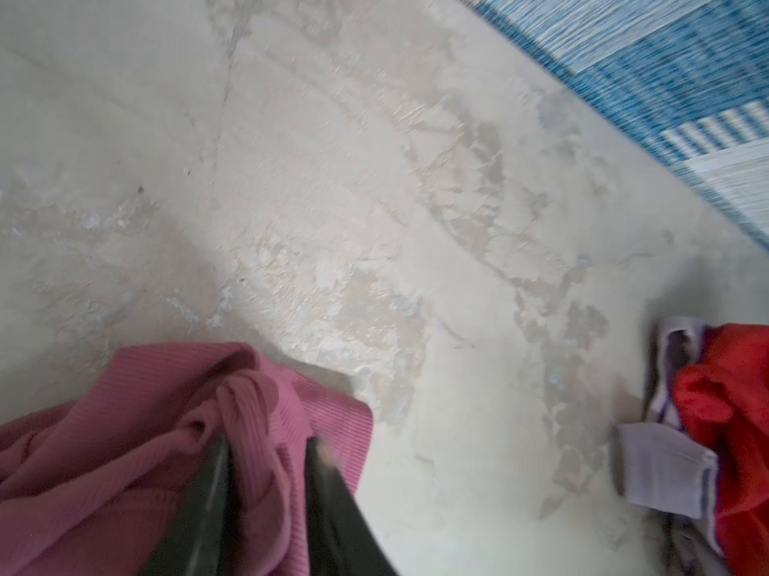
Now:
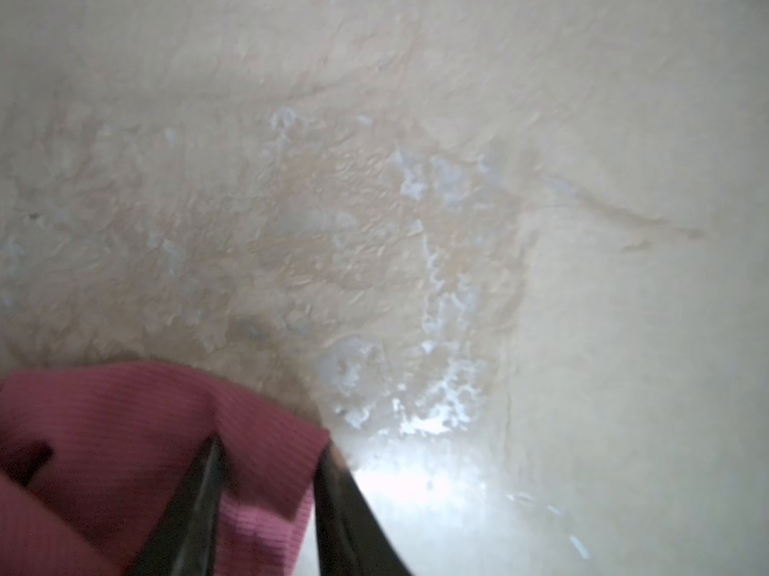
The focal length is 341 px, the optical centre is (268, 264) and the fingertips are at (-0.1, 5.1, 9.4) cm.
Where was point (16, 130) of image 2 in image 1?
[245, 237]
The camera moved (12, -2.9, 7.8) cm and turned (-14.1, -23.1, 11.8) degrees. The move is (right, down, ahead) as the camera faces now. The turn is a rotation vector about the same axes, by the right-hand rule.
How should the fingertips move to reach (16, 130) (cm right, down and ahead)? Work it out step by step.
Same point in image 1: (245, 237)
Lens distortion: small
Without the rotation = (245, 237) rotated by (14.1, 23.1, -11.8) degrees = (374, 135)
Shift in x = 374 − 16 = 358 px
Pixels from centre = 374 − 268 = 106 px
Depth = (focal length × move right − pixels from centre × move ahead) ÷ shift = (341 × 12 − 106 × 7.8) ÷ 358 = (4092 − 826.8) ÷ 358 = 3265.2 ÷ 358 = 9.1 cm
Right of the camera ≈ -6.7 cm
Down from the camera ≈ -3.3 cm
Offset = (right, down, depth) − fingertips = (-6.7, -3.3, 9.1) − (-0.1, 5.1, 9.4) = (-6.6, -8.4, -0.3) cm
Is that point where the fingertips would close? no
